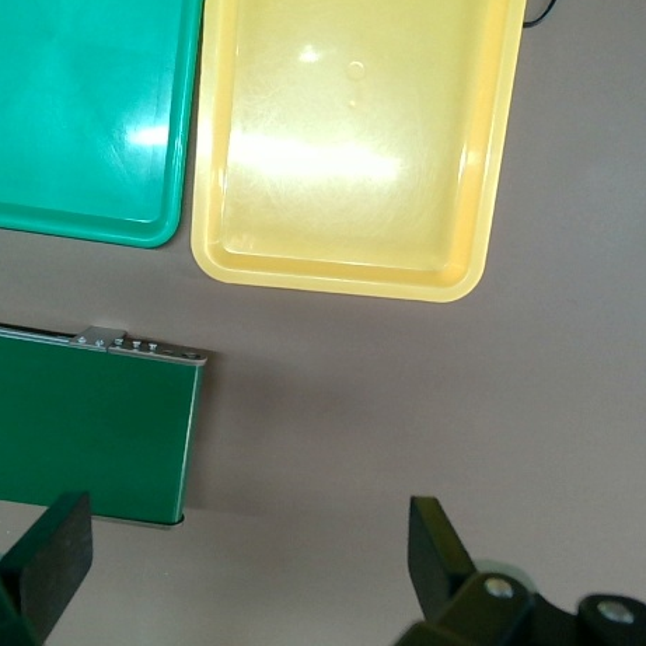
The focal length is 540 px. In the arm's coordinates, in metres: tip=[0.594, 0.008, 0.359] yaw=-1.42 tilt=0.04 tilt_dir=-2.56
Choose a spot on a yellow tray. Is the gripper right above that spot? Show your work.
Yellow tray: pixel (358, 88)
Spot straight below the gripper: (269, 316)
Gap right in the picture ≈ 0.084 m
Gap up in the picture ≈ 0.206 m
Picture right, in the arm's axes = (cos(yaw), sin(yaw)) = (cos(-1.42), sin(-1.42)) = (0.150, -0.989)
Picture up, in the arm's axes = (-sin(yaw), cos(yaw)) = (0.989, 0.150)
Move = gap right × picture right + gap up × picture up = 0.084 × (0.150, -0.989) + 0.206 × (0.989, 0.150) = (0.216, -0.052) m
Goal = tip + move = (0.594, 0.008) + (0.216, -0.052) = (0.810, -0.044) m
Length of the move = √(0.216² + (-0.052)²) = 0.222 m
Lined up (within 0.02 m)? 0.222 ≥ 0.02, so no
